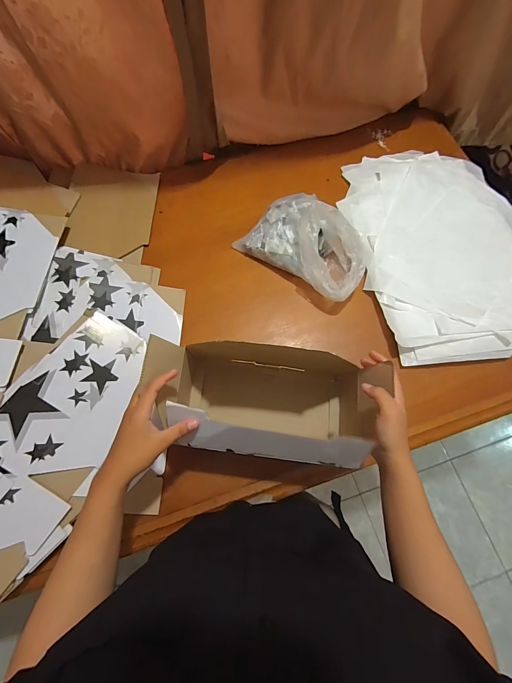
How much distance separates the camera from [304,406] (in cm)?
56.3

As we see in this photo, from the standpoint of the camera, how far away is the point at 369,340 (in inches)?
23.39

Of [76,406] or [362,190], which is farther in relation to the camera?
[362,190]

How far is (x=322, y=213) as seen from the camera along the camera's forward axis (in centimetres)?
56.3

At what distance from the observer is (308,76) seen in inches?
25.15

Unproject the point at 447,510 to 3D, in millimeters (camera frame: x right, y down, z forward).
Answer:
(759, 667, 1185)

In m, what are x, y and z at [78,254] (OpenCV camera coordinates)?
(-0.363, -0.178, 0.612)

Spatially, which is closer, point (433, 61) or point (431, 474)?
point (433, 61)

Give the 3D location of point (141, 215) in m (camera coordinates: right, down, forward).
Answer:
(-0.265, -0.291, 0.694)

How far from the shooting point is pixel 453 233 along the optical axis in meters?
0.656

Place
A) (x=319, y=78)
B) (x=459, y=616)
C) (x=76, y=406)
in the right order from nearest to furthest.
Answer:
(x=459, y=616)
(x=76, y=406)
(x=319, y=78)

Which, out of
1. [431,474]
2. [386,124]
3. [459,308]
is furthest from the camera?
[431,474]

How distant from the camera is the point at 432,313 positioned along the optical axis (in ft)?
1.921

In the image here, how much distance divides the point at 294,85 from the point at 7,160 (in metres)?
0.664

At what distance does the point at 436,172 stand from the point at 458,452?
1.089 metres

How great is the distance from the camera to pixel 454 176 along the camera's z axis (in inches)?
27.56

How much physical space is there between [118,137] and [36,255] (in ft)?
0.992

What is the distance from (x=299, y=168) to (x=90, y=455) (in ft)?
2.590

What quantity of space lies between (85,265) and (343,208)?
22.24 inches

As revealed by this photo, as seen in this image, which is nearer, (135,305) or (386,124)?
(135,305)

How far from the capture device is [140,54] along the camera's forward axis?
0.518 metres

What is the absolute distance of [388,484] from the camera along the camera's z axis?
0.365 meters

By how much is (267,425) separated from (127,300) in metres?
0.369
